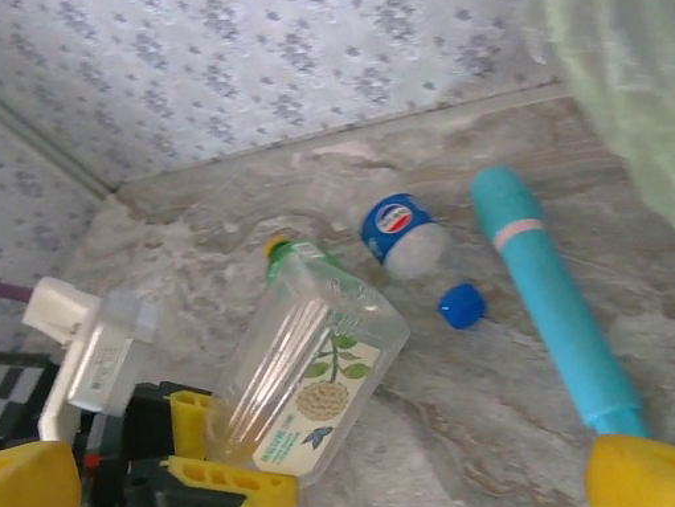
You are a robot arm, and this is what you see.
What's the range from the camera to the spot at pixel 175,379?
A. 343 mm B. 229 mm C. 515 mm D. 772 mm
C. 515 mm
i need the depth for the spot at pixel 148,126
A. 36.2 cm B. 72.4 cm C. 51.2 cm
B. 72.4 cm
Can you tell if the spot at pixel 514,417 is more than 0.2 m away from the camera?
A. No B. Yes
B. Yes
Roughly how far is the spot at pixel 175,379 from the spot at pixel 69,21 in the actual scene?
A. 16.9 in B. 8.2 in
A. 16.9 in
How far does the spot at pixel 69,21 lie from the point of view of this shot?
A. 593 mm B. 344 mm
A. 593 mm
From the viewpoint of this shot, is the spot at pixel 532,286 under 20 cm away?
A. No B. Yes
A. No
